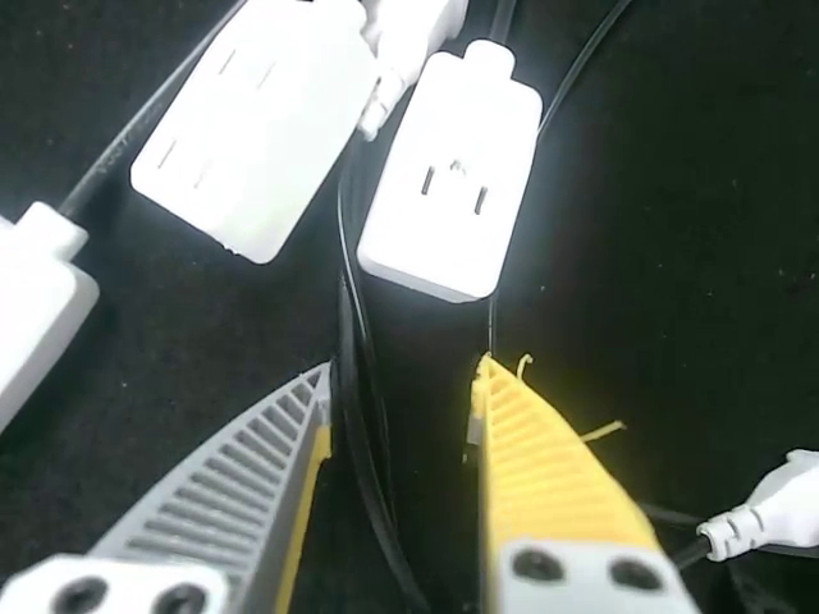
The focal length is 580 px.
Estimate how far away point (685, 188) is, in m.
0.157
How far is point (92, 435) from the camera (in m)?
0.132
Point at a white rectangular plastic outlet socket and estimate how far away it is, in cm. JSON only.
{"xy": [448, 174], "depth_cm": 12.6}
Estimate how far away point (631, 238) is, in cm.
15.4
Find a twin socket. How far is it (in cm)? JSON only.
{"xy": [261, 123], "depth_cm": 11.7}
